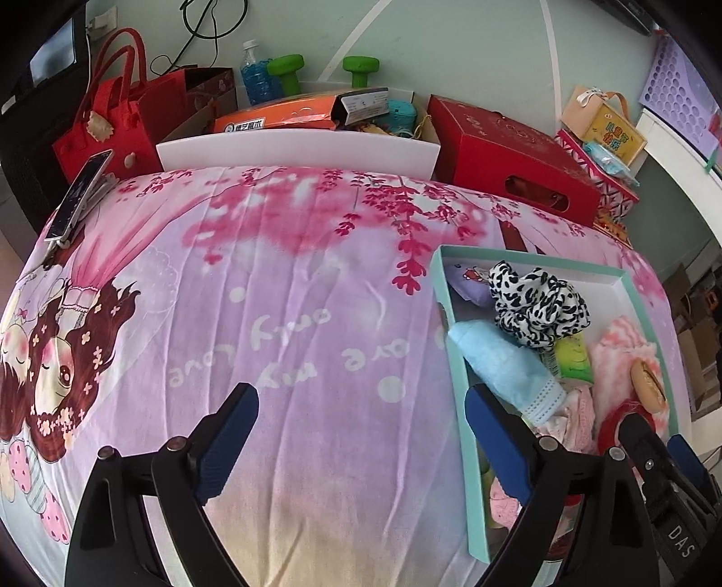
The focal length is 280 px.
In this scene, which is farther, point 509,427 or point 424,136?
point 424,136

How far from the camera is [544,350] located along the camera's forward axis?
161 mm

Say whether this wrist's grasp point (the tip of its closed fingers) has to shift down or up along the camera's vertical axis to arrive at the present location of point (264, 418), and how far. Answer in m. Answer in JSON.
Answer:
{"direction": "down", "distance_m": 0.034}

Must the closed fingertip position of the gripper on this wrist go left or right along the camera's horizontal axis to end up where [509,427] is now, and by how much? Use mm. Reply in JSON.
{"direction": "right", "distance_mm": 49}

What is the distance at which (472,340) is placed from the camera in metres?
0.154

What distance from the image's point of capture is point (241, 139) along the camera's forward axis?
0.292 m

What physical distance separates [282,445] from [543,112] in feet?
2.669

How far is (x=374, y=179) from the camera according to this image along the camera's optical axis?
304 mm

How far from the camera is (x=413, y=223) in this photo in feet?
0.869

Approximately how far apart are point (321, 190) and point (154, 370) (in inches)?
9.38

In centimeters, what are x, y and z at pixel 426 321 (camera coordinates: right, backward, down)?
(5.1, -21.0, 0.8)

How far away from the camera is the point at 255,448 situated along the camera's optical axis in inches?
5.87

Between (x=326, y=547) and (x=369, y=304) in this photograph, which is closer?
(x=326, y=547)

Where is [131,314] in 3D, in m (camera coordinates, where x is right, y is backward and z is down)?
(-0.198, -0.181, 0.004)

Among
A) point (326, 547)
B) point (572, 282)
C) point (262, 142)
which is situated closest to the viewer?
point (326, 547)

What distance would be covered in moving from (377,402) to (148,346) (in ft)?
0.590

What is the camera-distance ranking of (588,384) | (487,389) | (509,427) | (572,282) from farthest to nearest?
(572,282) → (588,384) → (487,389) → (509,427)

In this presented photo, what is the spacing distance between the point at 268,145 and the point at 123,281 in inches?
9.51

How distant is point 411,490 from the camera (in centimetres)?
14.5

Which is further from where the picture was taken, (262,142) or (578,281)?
(262,142)

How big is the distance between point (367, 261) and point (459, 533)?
0.734 feet

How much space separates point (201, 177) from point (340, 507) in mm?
378

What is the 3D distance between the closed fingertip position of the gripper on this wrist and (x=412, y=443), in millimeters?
68

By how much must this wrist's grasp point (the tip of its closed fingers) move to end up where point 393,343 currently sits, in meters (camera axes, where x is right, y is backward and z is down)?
(0.025, -0.068, -0.011)

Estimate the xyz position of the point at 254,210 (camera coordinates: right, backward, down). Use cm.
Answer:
(-10.7, -25.4, -10.1)

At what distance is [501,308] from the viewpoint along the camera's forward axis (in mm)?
168

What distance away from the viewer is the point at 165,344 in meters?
0.174
